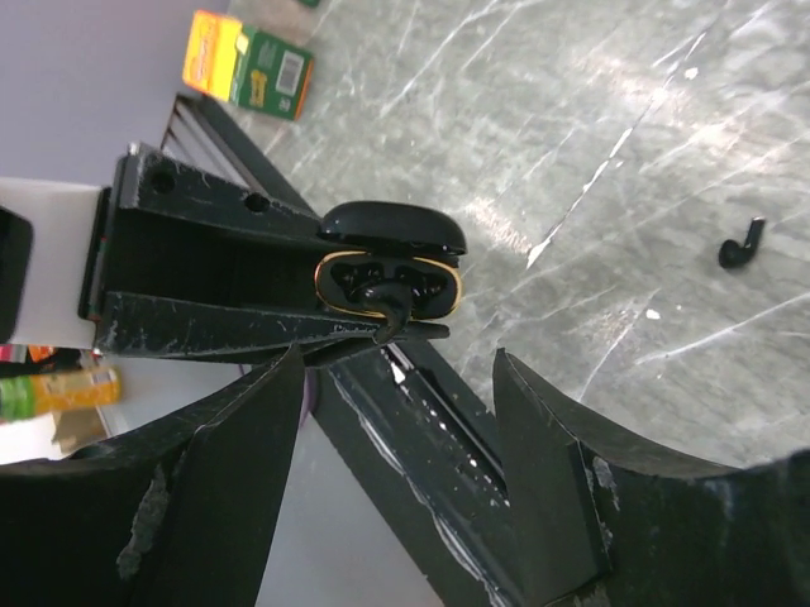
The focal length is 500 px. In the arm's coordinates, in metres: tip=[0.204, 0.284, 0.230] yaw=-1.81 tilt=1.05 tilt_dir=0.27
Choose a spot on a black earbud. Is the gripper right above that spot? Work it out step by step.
Black earbud: at (732, 256)
Going straight down, the gripper lands at: (630, 327)
Offset right in the picture ~ 0.056 m
Offset up in the picture ~ 0.041 m
Picture right, in the arm's axes = (cos(yaw), sin(yaw)) = (cos(-1.81), sin(-1.81)) = (-0.237, -0.972)
Picture up, in the arm's axes = (-sin(yaw), cos(yaw)) = (0.972, -0.237)
Move = offset right * picture right + offset up * picture up = 0.056 * (-0.237, -0.972) + 0.041 * (0.972, -0.237) = (0.027, -0.064) m
Goal = tip + move = (0.204, 0.284) + (0.027, -0.064) = (0.231, 0.220) m
Length of the move = sqrt(0.027**2 + (-0.064)**2) = 0.069 m
Lined up (within 0.02 m)? 0.069 >= 0.02, so no
